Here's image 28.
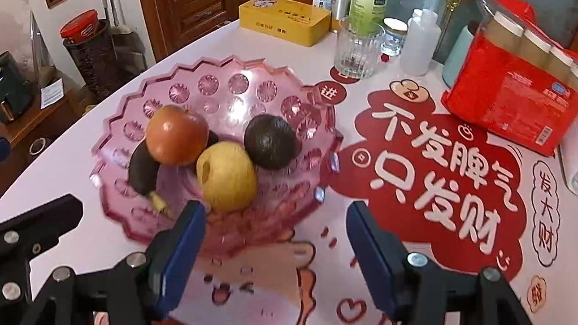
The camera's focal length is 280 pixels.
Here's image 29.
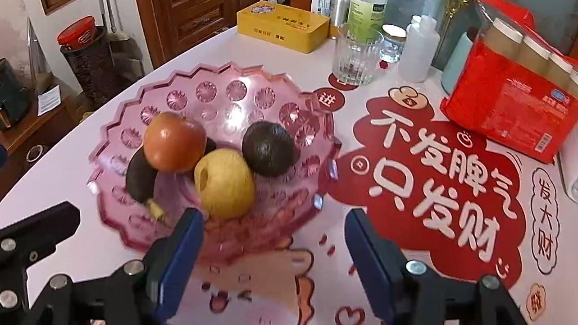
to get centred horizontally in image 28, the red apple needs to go right.
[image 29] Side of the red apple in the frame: left.
